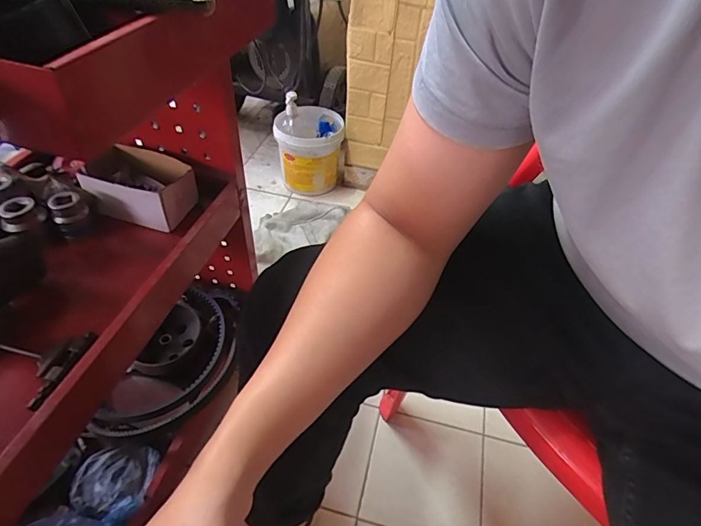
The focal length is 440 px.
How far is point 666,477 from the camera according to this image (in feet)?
1.038

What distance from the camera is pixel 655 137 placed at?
0.206 m

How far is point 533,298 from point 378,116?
2.884ft

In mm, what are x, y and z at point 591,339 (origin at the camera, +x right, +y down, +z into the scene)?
(206, 65, 375)

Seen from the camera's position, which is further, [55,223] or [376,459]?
[376,459]

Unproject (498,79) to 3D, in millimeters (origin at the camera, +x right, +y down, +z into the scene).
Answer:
(81, -100, 240)

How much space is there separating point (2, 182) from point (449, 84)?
2.006 feet

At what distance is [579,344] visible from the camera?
0.378 meters

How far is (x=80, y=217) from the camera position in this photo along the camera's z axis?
59.8cm

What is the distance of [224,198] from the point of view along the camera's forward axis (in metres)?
0.631

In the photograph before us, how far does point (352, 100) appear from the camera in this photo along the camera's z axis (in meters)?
1.156

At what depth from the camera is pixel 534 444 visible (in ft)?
1.456

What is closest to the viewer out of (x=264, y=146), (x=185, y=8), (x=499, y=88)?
(x=499, y=88)

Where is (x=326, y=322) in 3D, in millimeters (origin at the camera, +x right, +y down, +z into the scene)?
(-17, 43, 317)

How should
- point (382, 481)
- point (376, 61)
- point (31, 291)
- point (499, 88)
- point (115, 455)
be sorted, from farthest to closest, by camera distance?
point (376, 61) > point (382, 481) > point (115, 455) > point (31, 291) > point (499, 88)

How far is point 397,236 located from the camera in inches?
13.32

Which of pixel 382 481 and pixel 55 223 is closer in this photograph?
pixel 55 223

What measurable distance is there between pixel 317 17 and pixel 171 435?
1064 mm

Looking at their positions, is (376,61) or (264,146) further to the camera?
(264,146)

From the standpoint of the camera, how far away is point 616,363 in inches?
14.23

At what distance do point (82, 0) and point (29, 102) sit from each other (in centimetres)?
8.6

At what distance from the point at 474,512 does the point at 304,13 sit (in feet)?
3.738

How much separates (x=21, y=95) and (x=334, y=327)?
0.751 ft
